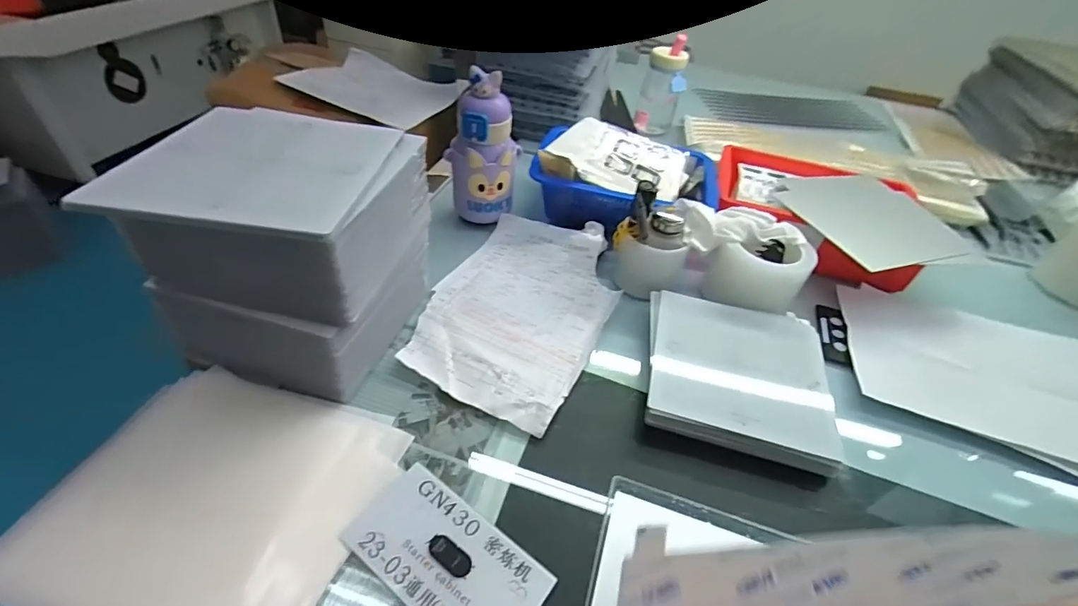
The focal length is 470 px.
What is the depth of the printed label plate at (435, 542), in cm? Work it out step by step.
Endpoints: (392, 482), (541, 605)
Real size ≈ 14.6 cm
Size in the image = √((541 − 392)² + (605 − 482)²) = 193 px
Distance from the camera = focal length × real size / size in the image = 470 × 14.6 / 193 = 35.6 cm
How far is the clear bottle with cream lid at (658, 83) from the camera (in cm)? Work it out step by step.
Endpoints: (680, 32), (652, 135)
Real size ≈ 21.8 cm
Size in the image = √((680 − 652)² + (135 − 32)²) = 107 px
Distance from the camera = focal length × real size / size in the image = 470 × 21.8 / 107 = 95.8 cm
